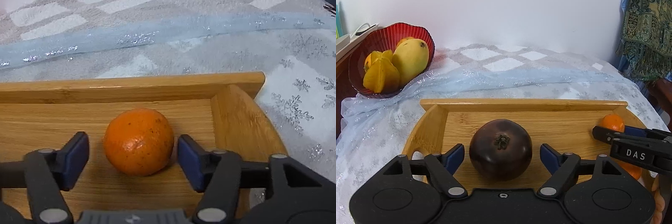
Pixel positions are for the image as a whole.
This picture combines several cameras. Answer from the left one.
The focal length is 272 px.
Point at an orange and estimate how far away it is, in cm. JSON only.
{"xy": [138, 141], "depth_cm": 14.8}
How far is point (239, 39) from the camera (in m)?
0.291
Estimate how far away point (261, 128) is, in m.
0.145
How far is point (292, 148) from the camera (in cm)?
16.8
